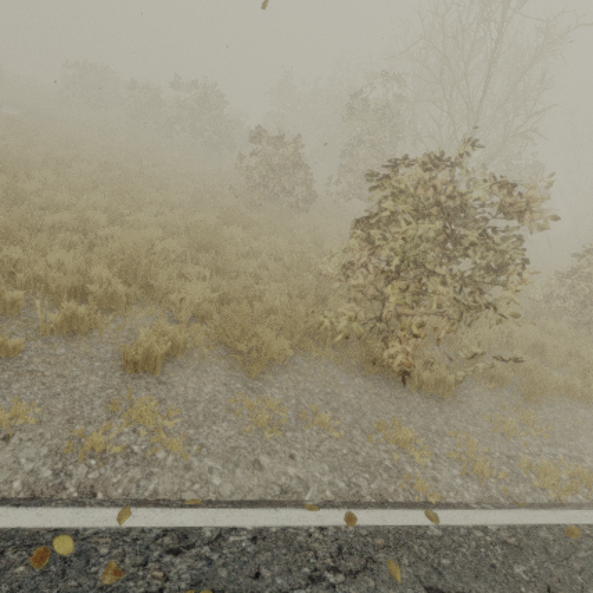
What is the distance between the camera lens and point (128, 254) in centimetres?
730

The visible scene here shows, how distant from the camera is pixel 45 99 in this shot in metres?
22.9

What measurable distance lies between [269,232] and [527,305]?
6757 millimetres

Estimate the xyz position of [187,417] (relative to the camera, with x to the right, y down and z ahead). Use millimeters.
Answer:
(-1095, 1191, 4642)

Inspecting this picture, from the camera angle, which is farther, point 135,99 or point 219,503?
point 135,99

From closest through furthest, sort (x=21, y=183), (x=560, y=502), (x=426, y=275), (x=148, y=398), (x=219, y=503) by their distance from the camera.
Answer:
(x=219, y=503) → (x=148, y=398) → (x=560, y=502) → (x=426, y=275) → (x=21, y=183)

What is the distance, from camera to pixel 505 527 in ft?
13.8

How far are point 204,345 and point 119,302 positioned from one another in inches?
54.5

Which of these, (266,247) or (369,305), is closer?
(369,305)

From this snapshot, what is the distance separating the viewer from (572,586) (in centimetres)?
378

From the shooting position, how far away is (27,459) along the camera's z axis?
3.71 m

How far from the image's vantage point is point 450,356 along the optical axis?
765 cm

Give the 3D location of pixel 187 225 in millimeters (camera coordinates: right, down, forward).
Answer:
(-2478, -1669, 10001)

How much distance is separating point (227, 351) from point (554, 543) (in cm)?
393

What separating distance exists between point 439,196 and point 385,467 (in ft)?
12.5

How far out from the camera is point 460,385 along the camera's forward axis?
6.77 m

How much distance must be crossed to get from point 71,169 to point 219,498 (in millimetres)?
10541

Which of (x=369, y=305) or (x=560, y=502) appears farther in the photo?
(x=369, y=305)

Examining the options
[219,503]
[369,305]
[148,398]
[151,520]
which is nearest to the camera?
[151,520]

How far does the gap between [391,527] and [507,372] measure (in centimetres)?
396

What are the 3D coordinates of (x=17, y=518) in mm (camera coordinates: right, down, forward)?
(-1845, 1445, 3128)

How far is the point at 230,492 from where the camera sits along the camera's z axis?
391 centimetres

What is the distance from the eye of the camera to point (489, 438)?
5.72 meters
